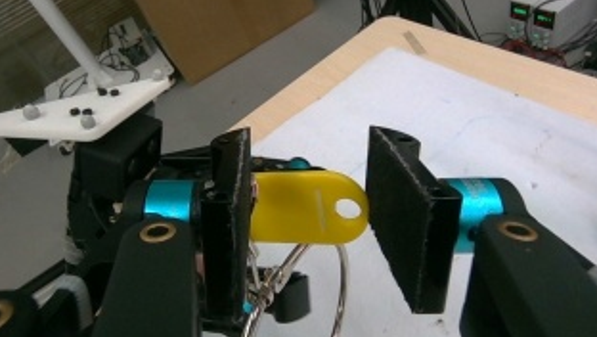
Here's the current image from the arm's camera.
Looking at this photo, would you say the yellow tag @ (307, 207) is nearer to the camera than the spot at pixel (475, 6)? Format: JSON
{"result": true}

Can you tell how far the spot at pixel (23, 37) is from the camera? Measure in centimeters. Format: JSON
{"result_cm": 200}

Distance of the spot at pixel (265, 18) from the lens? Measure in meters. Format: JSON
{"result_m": 1.94}

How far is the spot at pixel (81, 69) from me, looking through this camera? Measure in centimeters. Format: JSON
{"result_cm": 216}

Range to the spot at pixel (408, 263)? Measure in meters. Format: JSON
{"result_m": 0.09}

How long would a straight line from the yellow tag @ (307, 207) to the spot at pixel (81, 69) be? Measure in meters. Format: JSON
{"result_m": 2.42}

